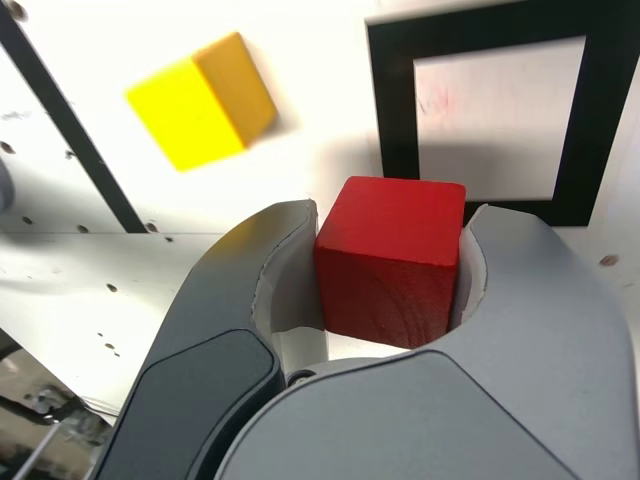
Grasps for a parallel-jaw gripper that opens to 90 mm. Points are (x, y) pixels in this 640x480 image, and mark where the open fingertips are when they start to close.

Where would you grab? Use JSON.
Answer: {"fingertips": [[214, 13], [271, 140]]}

